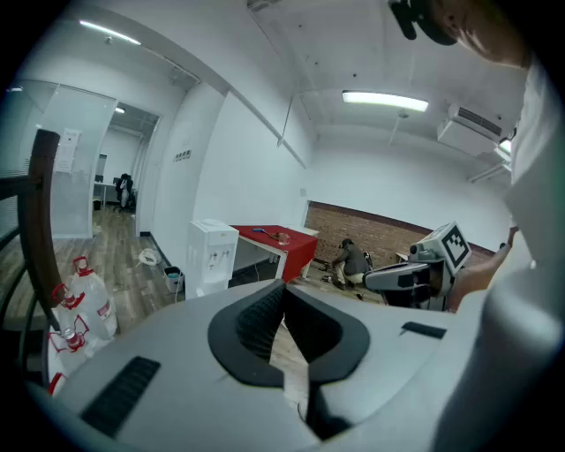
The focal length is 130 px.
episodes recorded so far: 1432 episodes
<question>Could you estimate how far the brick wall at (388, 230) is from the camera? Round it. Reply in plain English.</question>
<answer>I'd estimate 8 feet.</answer>
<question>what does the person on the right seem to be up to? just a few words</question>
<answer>holding a gripper-like device</answer>
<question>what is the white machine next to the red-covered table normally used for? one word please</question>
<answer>drinking</answer>
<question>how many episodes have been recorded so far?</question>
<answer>1432 episodes have been recorded so far.</answer>
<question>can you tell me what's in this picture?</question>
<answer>it's a fisheye view of a white-walled room with a black gripper up front, a table with a red cover, a white water dispenser, bagged bottles on the left and a person holding a device with a square marker on the right.</answer>
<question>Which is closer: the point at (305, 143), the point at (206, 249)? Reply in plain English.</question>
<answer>It looks like the point at (206, 249) is nearer.</answer>
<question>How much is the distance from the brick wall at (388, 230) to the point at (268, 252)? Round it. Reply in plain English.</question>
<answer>Roughly 8 feet in a straight line.</answer>
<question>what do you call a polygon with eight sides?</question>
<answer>an octagon</answer>
